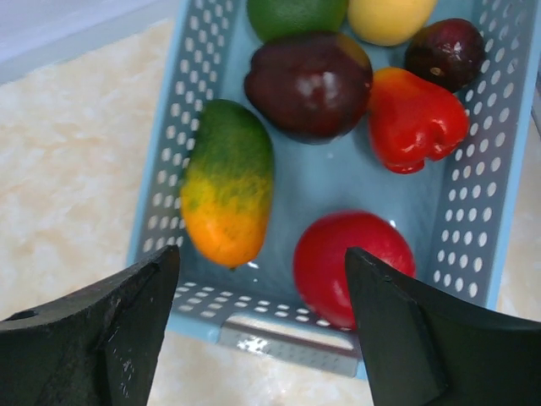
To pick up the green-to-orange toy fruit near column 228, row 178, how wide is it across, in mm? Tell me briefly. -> About 63mm across.
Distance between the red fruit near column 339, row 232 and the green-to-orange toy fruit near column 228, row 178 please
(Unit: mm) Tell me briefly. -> It's about 79mm.
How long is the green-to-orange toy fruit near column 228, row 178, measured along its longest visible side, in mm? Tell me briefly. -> I'd guess 109mm.
